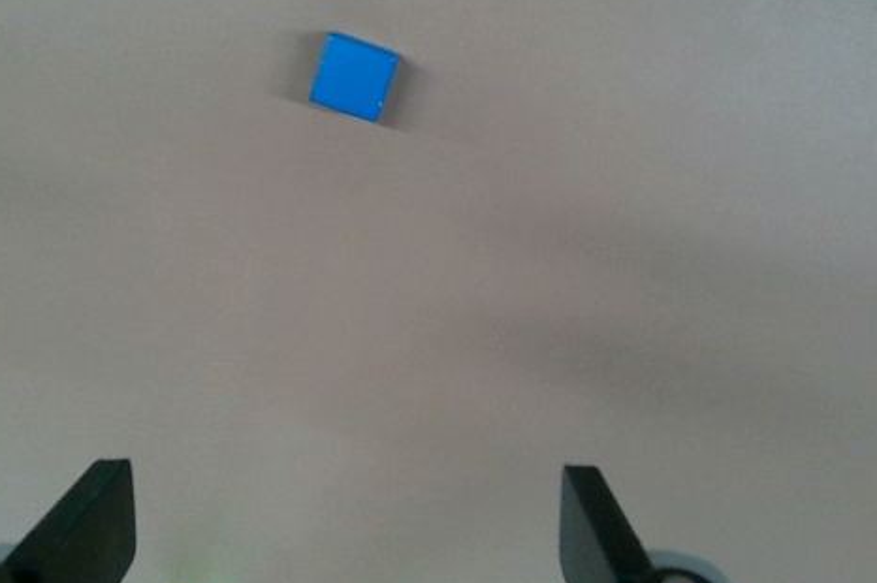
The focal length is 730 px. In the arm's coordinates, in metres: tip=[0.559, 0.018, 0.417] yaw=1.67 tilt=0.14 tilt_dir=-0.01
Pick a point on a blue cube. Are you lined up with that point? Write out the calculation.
Blue cube: pixel (354, 74)
Spot straight below the gripper: (391, 157)
Offset right in the picture: about -0.023 m
Offset up in the picture: about 0.068 m
Picture right, in the arm's axes = (cos(yaw), sin(yaw)) = (cos(1.67), sin(1.67)) = (-0.099, 0.995)
Picture up, in the arm's axes = (-sin(yaw), cos(yaw)) = (-0.995, -0.099)
Move = offset right * picture right + offset up * picture up = -0.023 * (-0.099, 0.995) + 0.068 * (-0.995, -0.099) = (-0.065, -0.030) m
Target = tip + move = (0.559, 0.018) + (-0.065, -0.030) = (0.494, -0.012) m
Length of the move = sqrt((-0.065)^2 + (-0.030)^2) = 0.072 m
Lined up (within 0.02 m)? 0.072 >= 0.02, so no
